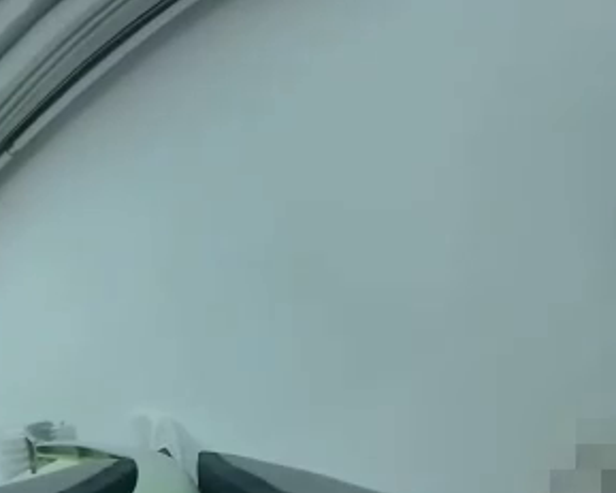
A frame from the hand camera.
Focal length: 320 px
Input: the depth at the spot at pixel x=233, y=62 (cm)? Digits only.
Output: 103.3
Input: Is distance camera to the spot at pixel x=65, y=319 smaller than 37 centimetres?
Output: no
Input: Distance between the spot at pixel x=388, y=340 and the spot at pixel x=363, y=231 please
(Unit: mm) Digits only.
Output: 247
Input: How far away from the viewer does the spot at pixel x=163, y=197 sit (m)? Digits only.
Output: 0.892
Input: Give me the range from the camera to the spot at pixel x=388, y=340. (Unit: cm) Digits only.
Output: 70.6
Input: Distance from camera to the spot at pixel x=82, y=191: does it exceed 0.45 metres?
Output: yes
